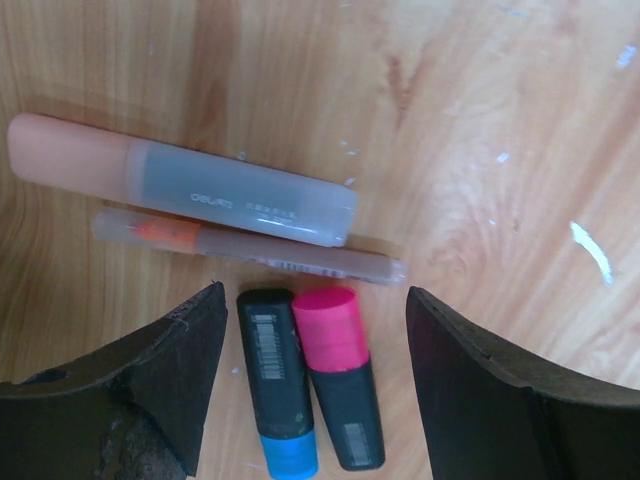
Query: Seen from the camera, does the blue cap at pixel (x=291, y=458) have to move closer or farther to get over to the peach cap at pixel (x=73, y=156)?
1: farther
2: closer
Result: 2
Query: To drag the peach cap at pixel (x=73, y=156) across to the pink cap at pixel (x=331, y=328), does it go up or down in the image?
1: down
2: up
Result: 1
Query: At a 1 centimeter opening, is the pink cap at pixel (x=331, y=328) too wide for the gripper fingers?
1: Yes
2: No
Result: 1
